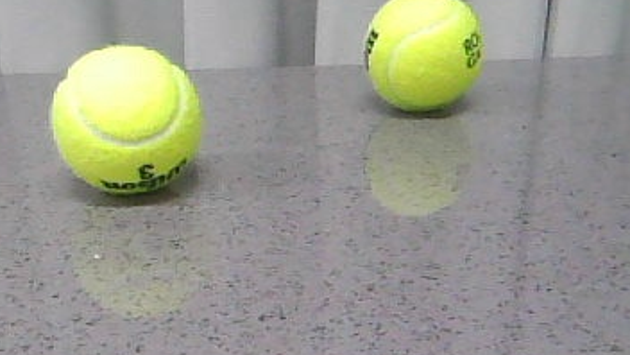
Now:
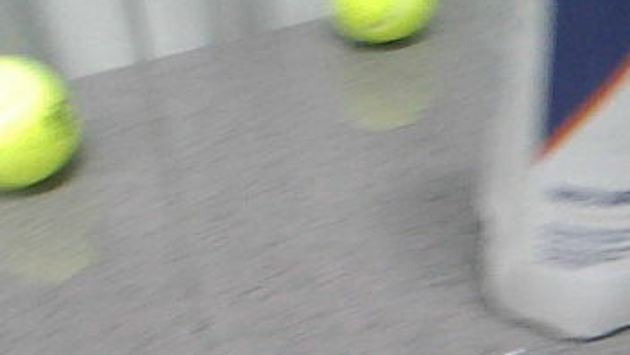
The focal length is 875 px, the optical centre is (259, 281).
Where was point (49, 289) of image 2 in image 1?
[432, 170]
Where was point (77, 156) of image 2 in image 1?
[465, 103]
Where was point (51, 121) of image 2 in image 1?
[462, 45]
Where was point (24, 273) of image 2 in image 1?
[409, 158]
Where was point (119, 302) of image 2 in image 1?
[500, 187]
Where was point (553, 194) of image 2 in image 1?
out of view
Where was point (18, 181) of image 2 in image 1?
[415, 98]
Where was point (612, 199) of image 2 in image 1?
out of view
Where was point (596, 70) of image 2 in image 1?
out of view
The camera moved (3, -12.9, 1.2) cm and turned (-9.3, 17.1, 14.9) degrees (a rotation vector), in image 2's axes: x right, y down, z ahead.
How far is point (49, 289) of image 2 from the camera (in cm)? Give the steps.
Match in image 1: (432, 170)
Lens distortion: small
Without the rotation = (432, 170) rotated by (9.3, -17.1, -14.9) degrees = (118, 16)
Disparity in y = 16 - 289 = -273 px
Pixels from centre = 16 - 281 = -265 px
Depth = (focal length * move down - pixels from centre * move ahead) / disparity = (875 * (-12.9) - (-265) * 1.2) / (-273) = (-11287.5 - (-318)) / (-273) = -10969.5 / (-273) = 40.2 cm
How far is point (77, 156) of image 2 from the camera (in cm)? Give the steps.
Match in image 1: (465, 103)
Lens distortion: small
Without the rotation = (465, 103) rotated by (9.3, -17.1, -14.9) degrees = (133, -61)
Disparity in y = -61 - 156 = -217 px
Pixels from centre = -61 - 281 = -342 px
Depth = (focal length * move down - pixels from centre * move ahead) / disparity = (875 * (-12.9) - (-342) * 1.2) / (-217) = (-11287.5 - (-410.4)) / (-217) = -10877.1 / (-217) = 50.1 cm
